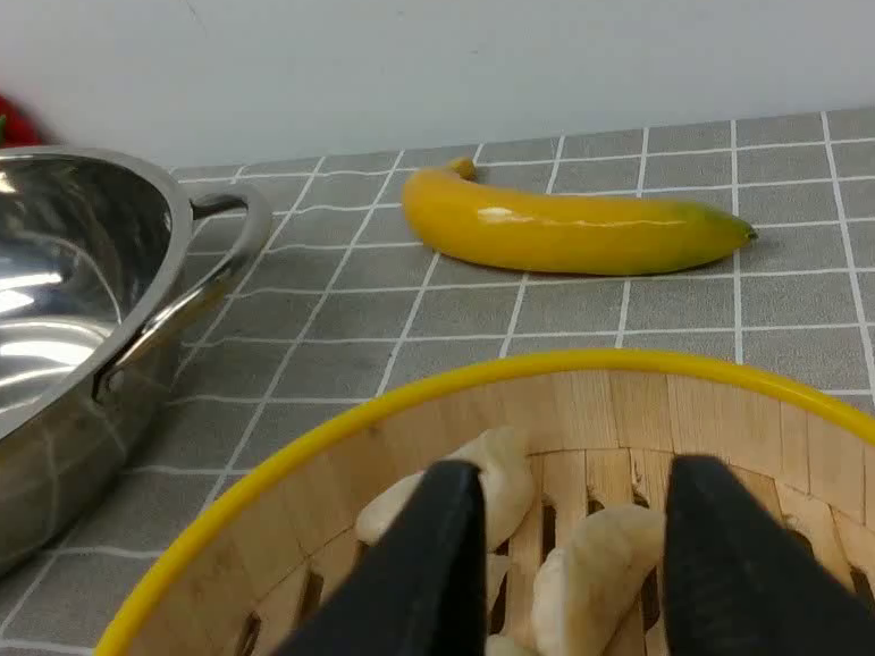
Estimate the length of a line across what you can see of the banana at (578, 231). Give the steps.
True span ≈ 15.6 cm
Endpoints: (401, 197), (717, 258)
Span in the image = √((717 - 401)² + (258 - 197)²) = 322 px
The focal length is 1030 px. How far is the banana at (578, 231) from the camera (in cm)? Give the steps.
Depth = focal length · true span / span in the image = 1030 · 15.6 / 322 = 49.9 cm
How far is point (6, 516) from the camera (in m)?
0.349
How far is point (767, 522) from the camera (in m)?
0.097
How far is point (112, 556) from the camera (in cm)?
36.7
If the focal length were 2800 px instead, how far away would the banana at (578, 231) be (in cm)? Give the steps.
Depth = focal length · true span / span in the image = 2800 · 15.6 / 322 = 135.7 cm
